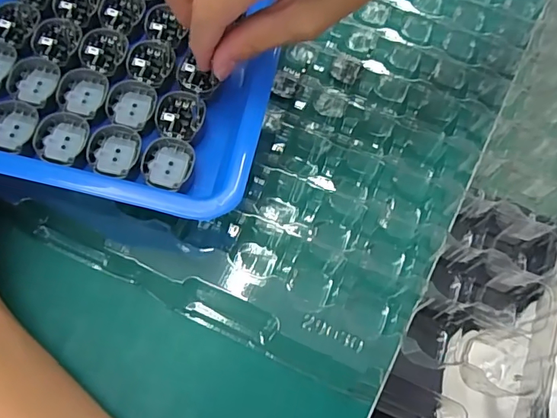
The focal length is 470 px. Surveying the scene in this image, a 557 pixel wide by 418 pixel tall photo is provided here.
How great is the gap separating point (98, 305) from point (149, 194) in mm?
69

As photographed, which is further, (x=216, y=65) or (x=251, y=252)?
(x=251, y=252)

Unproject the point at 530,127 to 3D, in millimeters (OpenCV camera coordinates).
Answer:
(262, -85, 505)

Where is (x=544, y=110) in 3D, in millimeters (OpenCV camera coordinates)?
(278, -102, 509)

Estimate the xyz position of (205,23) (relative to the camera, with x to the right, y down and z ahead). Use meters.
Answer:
(-0.032, -0.082, 0.207)

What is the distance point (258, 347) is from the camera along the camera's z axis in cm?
23.7

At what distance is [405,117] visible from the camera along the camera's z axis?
1.007ft

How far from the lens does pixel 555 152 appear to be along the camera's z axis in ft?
1.613

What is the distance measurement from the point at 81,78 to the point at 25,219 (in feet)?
0.265

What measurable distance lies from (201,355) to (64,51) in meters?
0.178

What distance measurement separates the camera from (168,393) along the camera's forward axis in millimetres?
226

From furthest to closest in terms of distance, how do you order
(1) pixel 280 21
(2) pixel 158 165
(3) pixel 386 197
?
1. (3) pixel 386 197
2. (2) pixel 158 165
3. (1) pixel 280 21

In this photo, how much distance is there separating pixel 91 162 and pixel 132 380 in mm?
108

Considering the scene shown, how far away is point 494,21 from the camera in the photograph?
0.345 metres

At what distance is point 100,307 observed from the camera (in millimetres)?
238

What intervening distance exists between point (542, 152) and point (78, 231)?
1.484 ft

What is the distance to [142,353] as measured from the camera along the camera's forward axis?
0.233 meters

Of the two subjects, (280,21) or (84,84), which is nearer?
(280,21)

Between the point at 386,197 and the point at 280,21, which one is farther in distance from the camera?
the point at 386,197

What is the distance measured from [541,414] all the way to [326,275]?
22.0 centimetres

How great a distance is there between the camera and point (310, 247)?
0.852 feet

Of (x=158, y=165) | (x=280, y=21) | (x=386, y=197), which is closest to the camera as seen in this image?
(x=280, y=21)

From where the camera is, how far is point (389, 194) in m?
0.284
